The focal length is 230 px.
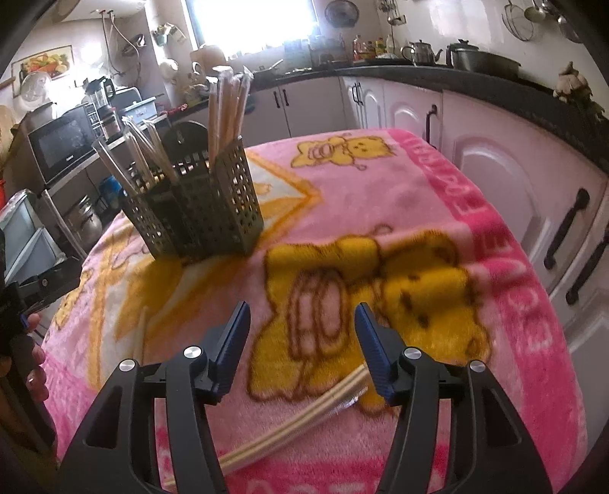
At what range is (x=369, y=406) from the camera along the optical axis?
0.130 metres

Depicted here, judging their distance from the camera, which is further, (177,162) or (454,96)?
(454,96)

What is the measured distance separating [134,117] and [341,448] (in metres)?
1.741

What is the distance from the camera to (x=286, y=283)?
226mm

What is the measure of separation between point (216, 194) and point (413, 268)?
0.669 ft

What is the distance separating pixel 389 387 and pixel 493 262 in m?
0.207

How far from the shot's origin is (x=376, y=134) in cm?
50.3

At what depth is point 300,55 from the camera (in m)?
1.480

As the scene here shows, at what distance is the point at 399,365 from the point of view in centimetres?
7.2

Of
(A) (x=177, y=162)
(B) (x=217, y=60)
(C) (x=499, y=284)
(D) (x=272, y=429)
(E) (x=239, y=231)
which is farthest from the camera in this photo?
(B) (x=217, y=60)

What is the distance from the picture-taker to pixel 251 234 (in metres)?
0.271

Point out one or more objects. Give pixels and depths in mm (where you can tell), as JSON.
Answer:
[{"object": "pink blanket", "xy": [438, 213], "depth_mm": 255}, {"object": "caddy", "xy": [236, 203], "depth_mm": 238}, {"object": "microwave", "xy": [61, 148]}]

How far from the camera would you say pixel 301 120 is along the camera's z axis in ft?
4.771

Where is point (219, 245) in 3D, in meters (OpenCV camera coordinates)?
(-0.098, -0.006, 0.267)

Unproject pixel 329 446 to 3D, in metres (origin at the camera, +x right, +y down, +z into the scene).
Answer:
(0.018, 0.131, 0.114)

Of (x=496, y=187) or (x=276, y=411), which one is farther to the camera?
(x=496, y=187)

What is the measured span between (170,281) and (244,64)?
2.145 meters

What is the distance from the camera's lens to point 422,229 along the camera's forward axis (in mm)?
225
